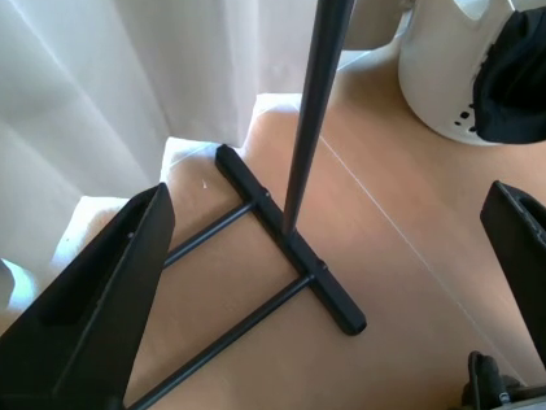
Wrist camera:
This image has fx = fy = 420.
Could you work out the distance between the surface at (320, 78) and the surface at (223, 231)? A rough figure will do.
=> 470 millimeters
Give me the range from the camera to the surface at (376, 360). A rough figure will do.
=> 682 millimeters
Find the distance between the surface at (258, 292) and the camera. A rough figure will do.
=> 716 millimeters
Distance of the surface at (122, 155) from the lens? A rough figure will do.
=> 596 millimeters
